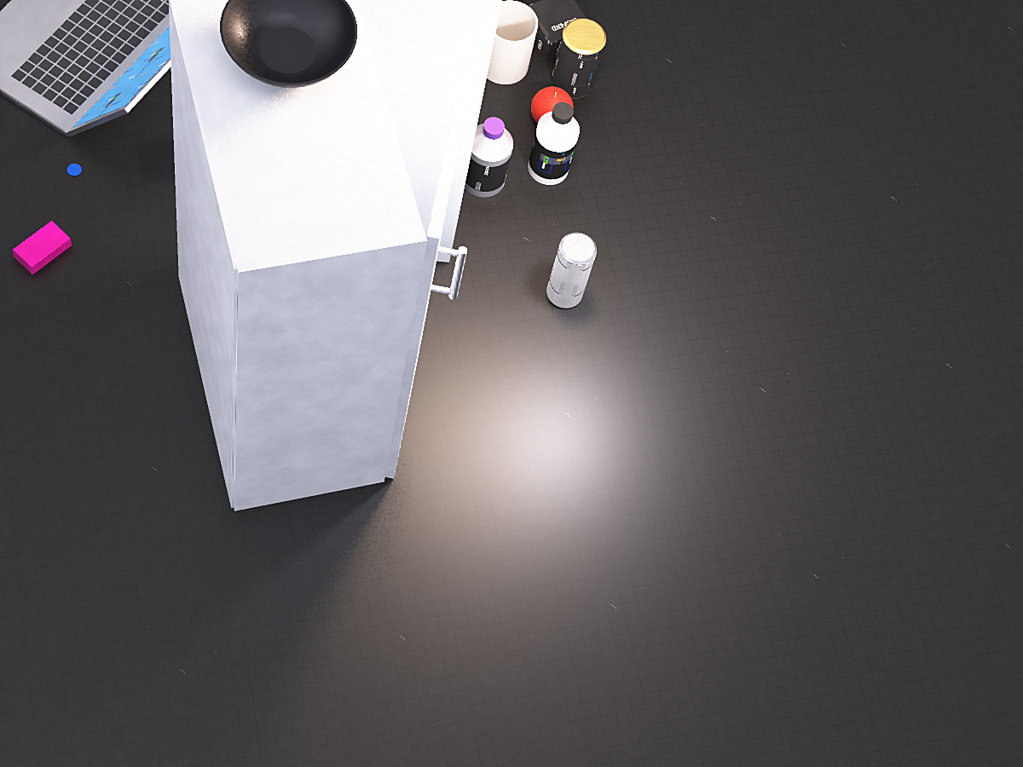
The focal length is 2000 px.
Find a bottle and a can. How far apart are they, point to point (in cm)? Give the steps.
Bottle: at (553, 145), depth ≈ 291.0 cm
Can: at (571, 269), depth ≈ 280.8 cm
Gap in the image plane ≈ 18.8 cm
Depth gap = 291.0 - 280.8 = 10.2 cm
Total distance = √(gap in the image plane² + depth gap²) = √(18.8² + 10.2²) = 21.4 cm
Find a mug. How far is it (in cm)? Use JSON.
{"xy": [512, 43], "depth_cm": 298.0}
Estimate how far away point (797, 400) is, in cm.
289.1
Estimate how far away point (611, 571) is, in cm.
273.4
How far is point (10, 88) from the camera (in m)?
2.94
